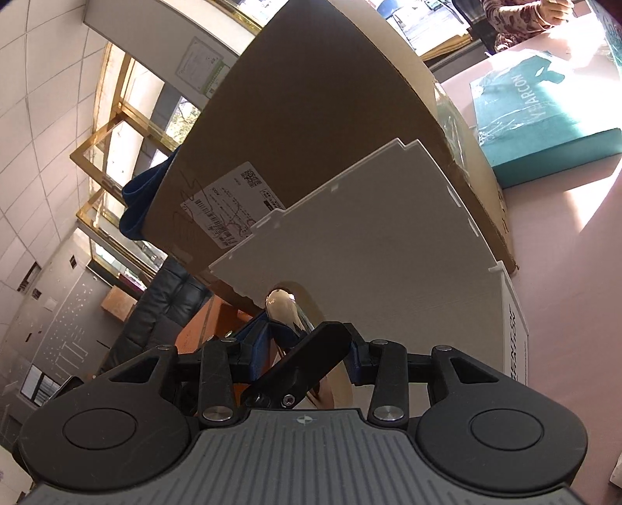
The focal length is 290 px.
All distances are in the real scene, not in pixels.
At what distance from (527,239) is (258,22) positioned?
197.6cm

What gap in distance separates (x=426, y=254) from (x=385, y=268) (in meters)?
0.030

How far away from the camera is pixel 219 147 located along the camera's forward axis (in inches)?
8.72

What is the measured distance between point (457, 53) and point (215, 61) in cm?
129.2

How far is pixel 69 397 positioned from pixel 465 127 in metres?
0.323

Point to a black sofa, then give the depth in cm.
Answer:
(163, 310), 179.0 cm

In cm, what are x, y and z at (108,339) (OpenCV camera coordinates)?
(-392.0, 161.7, 478.5)

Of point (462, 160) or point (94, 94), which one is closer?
point (462, 160)

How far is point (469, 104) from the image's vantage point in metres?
0.440

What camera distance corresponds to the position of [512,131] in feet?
0.881

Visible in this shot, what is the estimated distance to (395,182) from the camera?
0.125m

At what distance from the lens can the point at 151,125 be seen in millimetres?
2408

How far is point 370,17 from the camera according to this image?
0.501 feet

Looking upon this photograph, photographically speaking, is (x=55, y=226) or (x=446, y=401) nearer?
(x=446, y=401)

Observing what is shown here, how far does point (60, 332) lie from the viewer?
4.155 meters

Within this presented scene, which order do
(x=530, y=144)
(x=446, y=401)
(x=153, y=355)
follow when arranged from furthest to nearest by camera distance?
1. (x=530, y=144)
2. (x=153, y=355)
3. (x=446, y=401)

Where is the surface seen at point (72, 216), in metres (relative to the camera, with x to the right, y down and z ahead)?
(-3.617, -0.687, 3.487)

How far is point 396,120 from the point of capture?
155 millimetres
